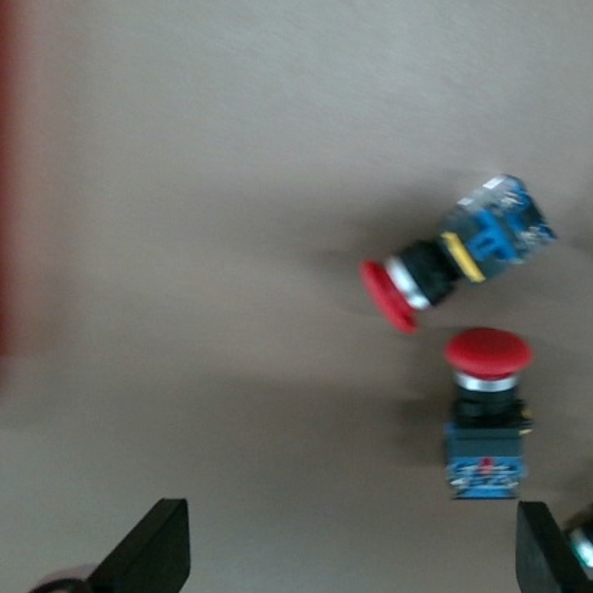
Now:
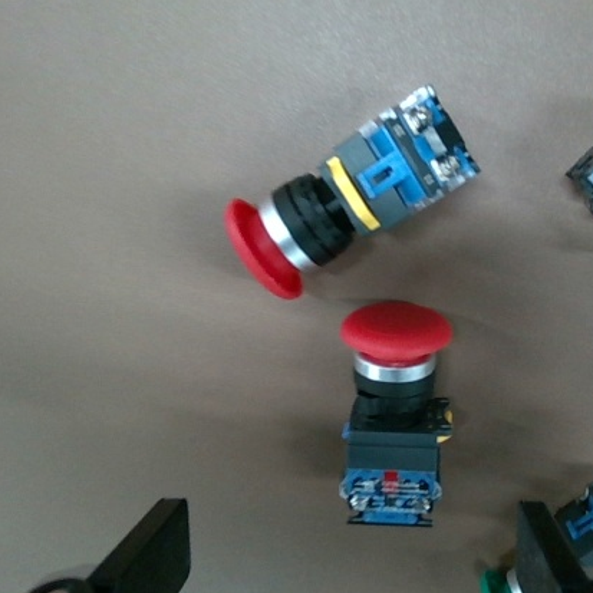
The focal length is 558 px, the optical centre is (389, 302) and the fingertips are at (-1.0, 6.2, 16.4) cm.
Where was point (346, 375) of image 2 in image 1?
[446, 381]
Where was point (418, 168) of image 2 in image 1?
[511, 237]
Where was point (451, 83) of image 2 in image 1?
[522, 163]
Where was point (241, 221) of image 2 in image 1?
[375, 277]
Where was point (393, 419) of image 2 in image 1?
[488, 419]
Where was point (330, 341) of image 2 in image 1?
[432, 359]
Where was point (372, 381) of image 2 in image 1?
[471, 390]
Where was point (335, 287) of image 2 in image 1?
[438, 318]
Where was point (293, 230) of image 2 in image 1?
[415, 282]
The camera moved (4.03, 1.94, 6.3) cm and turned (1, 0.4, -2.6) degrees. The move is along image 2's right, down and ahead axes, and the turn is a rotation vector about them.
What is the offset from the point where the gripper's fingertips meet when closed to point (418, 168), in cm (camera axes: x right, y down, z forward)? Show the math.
Same point in image 1: (511, 237)
Lens distortion: small
Corrected for the turn = (511, 237) rotated by (-1, -0.4, 2.6) degrees = (509, 252)
Shift in x = 509 - 418 = 91 px
Pixels from centre = 509 - 389 = 120 px
Depth = (focal length * move right - pixels from centre * move ahead) / shift = (558 * 4.03 - 120 * 6.3) / 91 = (2248.74 - 756) / 91 = 1492.74 / 91 = 16.4 cm
Right of the camera = (x - centre x) * depth / focal length = (418 - 389) * 16.4 / 558 = 0.9 cm
Down from the camera = (y - centre y) * depth / focal length = (168 - 302) * 16.4 / 558 = -3.9 cm
Offset = (right, down, depth) - fingertips = (0.9, -3.9, 16.4) - (-1.0, 6.2, 16.4) = (1.9, -10.1, 0.0) cm
Would the fingertips close on that exact spot? no
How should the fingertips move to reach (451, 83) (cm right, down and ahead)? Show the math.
Same point in image 1: (522, 163)
Lens distortion: small
Corrected for the turn = (522, 163) rotated by (-1, -0.4, 2.6) degrees = (523, 180)
Shift in y = 180 - 83 = 97 px
Pixels from centre = 180 - 302 = -122 px
Depth = (focal length * move down - pixels from centre * move ahead) / shift = (558 * 1.94 - (-122) * 6.3) / 97 = (1082.52 - (-768.6)) / 97 = 1851.12 / 97 = 19.1 cm
Right of the camera = (x - centre x) * depth / focal length = (451 - 389) * 19.1 / 558 = 2.1 cm
Down from the camera = (y - centre y) * depth / focal length = (83 - 302) * 19.1 / 558 = -7.5 cm
Offset = (right, down, depth) - fingertips = (2.1, -7.5, 19.1) - (-1.0, 6.2, 16.4) = (3.1, -13.7, 2.7) cm
Would the fingertips close on that exact spot? no
